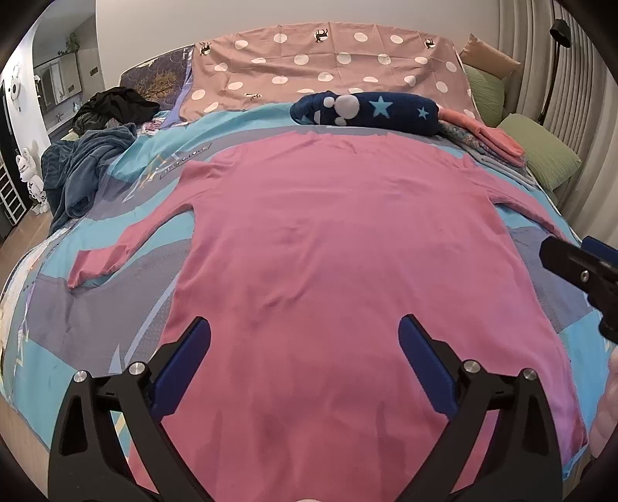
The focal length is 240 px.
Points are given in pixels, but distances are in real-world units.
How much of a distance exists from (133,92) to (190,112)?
0.412 meters

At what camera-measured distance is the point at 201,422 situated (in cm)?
11.3

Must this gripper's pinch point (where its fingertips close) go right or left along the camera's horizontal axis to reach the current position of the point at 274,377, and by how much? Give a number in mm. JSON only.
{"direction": "left", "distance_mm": 20}

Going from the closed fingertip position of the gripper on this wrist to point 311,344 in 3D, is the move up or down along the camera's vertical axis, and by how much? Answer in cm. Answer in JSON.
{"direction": "down", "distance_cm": 2.9}

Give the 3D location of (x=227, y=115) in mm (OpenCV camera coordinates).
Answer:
(-252, -436, 644)

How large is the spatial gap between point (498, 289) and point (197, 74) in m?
1.334

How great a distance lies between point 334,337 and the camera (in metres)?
0.156

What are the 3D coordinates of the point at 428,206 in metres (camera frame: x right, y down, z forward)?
(0.147, -0.053, 0.254)

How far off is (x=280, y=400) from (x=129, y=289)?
0.222 meters

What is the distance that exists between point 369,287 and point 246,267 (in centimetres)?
10.4

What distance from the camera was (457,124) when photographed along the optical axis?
0.406m

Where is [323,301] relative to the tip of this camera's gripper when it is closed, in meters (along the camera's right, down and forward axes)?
(0.014, 0.003, 0.045)

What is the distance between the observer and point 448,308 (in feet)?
0.534

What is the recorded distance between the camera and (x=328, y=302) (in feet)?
0.575

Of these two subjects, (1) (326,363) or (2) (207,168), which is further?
(2) (207,168)

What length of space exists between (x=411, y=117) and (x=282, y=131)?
0.283 meters

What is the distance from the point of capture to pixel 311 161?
1.080ft

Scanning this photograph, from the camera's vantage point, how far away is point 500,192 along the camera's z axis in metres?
0.275

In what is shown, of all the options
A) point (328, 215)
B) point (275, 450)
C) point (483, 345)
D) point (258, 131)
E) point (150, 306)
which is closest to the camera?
point (275, 450)

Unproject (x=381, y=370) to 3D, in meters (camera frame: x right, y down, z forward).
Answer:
(0.050, 0.078, 0.136)

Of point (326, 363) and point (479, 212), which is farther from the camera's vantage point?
point (479, 212)

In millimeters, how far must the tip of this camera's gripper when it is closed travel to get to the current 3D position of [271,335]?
44

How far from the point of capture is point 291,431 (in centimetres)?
11.2

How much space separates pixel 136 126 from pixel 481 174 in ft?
3.987

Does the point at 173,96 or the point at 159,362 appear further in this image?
the point at 173,96

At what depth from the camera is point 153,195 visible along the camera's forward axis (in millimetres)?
457

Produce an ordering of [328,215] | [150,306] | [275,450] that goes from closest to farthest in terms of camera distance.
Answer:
1. [275,450]
2. [150,306]
3. [328,215]
